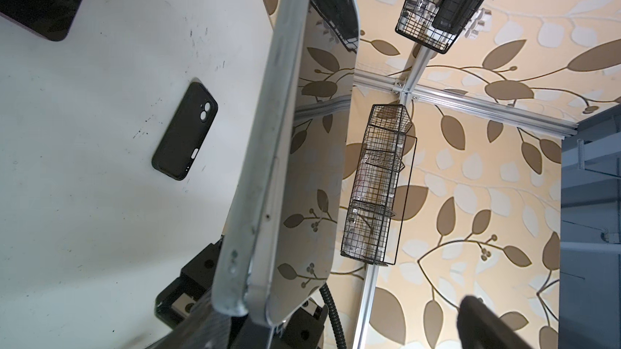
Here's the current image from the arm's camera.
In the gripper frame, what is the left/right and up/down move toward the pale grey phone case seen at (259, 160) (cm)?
Left by 2.5 centimeters and up by 5.7 centimeters.

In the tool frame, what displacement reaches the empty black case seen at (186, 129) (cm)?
Left by 26.1 centimeters, down by 3.8 centimeters and forward by 34.0 centimeters.

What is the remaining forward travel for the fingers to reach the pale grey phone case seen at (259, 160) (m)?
About 0.008 meters.

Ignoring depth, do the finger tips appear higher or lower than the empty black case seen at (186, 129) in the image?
Lower.

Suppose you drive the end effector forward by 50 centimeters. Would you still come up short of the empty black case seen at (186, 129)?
No.

